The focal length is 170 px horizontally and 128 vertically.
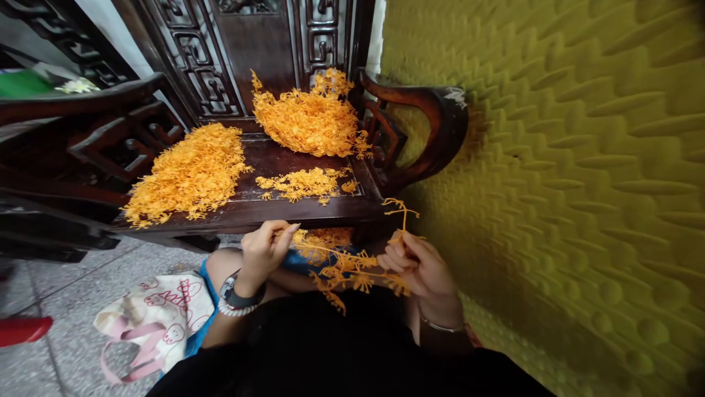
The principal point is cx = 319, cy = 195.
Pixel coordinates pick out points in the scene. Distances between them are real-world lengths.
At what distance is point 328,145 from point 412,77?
25.3 cm

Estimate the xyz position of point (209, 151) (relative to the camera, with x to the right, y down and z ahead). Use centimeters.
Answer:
(-29.4, -15.4, 46.3)

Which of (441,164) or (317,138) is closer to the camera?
(441,164)

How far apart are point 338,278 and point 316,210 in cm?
18.6

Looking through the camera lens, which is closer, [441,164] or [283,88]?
[441,164]

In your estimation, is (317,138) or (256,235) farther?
(317,138)

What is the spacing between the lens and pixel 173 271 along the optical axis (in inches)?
23.80

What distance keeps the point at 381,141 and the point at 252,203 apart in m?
0.361

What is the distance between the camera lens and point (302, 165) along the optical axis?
0.515 metres

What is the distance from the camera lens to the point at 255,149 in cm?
58.1

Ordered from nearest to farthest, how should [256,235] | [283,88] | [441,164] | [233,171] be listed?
[256,235], [441,164], [233,171], [283,88]

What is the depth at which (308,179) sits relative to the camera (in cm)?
42.4

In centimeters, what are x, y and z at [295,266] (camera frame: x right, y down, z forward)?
(-8.3, 31.2, 57.7)

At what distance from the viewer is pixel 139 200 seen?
0.374 meters

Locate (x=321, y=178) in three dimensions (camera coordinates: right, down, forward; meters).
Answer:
(0.004, -0.056, 0.422)

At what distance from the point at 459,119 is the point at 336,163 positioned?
335 mm

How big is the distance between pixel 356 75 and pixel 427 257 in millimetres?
639

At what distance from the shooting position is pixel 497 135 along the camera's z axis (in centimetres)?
20.1

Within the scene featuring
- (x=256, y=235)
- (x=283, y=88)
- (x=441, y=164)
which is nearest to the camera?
(x=256, y=235)

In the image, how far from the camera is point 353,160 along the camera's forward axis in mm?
520

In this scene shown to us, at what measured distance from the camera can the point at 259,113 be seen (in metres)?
0.516

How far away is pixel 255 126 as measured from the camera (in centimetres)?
63.8

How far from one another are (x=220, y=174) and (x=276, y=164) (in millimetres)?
156
